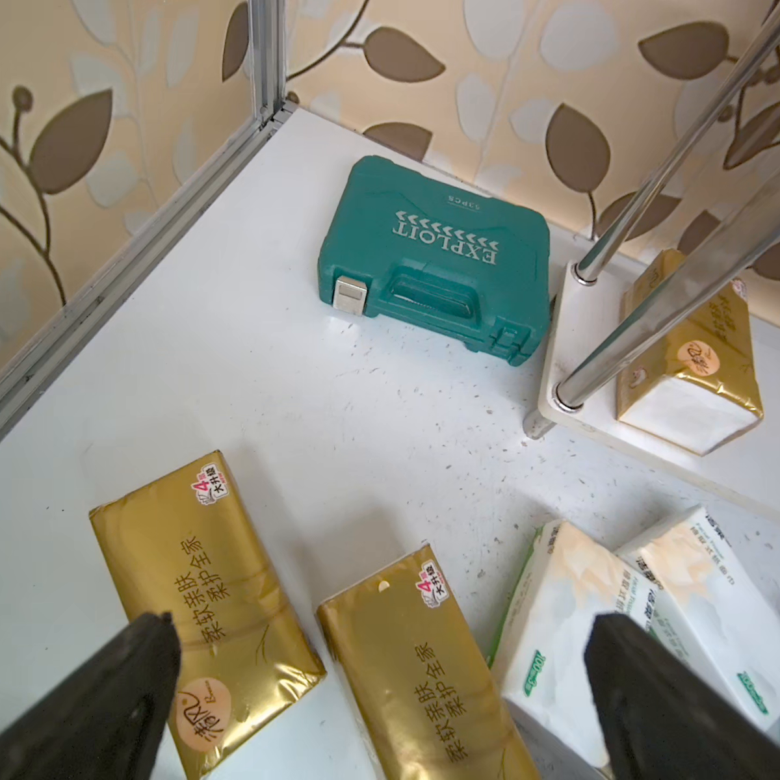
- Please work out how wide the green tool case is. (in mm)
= 237
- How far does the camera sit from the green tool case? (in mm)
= 458
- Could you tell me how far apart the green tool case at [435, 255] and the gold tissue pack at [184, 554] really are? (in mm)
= 345
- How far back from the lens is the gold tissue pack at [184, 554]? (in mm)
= 263
